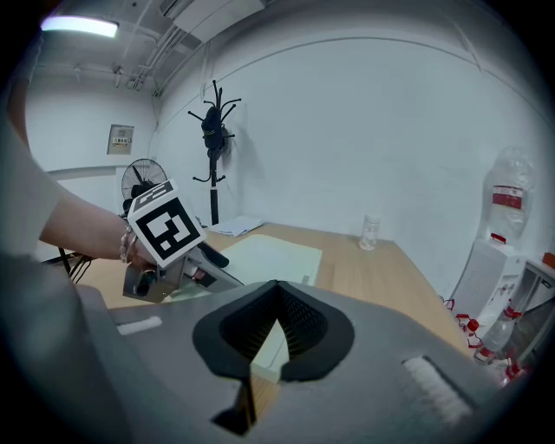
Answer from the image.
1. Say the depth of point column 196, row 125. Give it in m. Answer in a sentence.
The camera depth at point column 196, row 125 is 1.109 m.
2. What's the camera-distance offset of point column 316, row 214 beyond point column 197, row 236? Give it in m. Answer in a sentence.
With point column 197, row 236 set to zero depth, point column 316, row 214 sits at 0.595 m.
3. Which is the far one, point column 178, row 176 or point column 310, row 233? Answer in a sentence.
Between point column 178, row 176 and point column 310, row 233, the greater distance from the camera belongs to point column 178, row 176.
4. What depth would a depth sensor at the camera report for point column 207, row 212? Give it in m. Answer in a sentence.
From where the picture was taken, point column 207, row 212 is about 1.197 m away.
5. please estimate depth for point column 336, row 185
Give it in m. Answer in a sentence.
Point column 336, row 185 sits 0.655 m from the camera.
